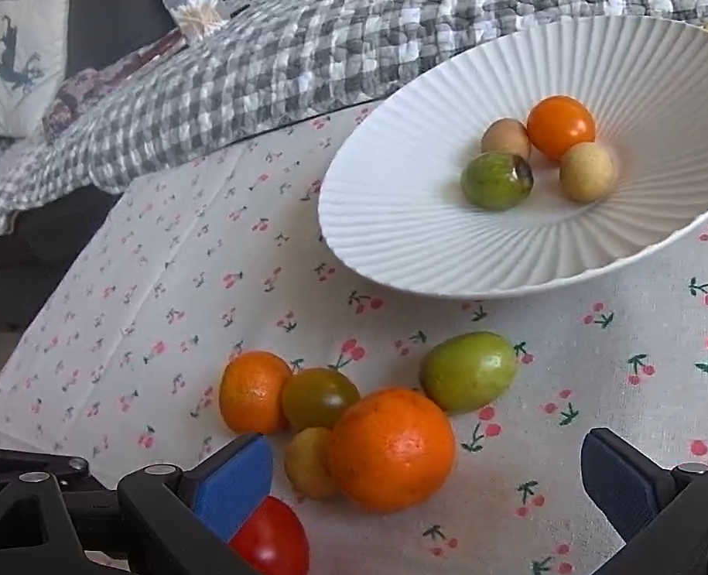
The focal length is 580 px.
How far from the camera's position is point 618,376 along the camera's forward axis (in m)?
0.180

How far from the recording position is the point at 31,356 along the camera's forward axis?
1.466 ft

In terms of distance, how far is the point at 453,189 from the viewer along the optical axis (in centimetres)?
28.6

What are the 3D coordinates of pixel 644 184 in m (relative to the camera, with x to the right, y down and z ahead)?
(0.120, -0.044, 0.217)

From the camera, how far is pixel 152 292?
400 mm

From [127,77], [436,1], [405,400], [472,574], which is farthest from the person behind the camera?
[127,77]

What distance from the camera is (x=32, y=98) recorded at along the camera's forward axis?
120.2cm

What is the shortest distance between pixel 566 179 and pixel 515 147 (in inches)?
1.45

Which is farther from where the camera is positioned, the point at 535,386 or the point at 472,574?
the point at 535,386

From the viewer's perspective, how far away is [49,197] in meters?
0.731

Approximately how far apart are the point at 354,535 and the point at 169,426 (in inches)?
5.41

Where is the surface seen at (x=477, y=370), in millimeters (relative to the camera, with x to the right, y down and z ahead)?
(42, 28, 193)

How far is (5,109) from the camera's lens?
48.30 inches

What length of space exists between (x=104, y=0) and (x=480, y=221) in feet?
4.097

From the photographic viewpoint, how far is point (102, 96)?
926 millimetres

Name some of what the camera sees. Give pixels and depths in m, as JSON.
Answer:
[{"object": "grey checked blanket", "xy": [350, 21], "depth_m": 0.440}, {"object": "large orange", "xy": [391, 450], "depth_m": 0.172}]

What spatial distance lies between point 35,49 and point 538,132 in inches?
53.66
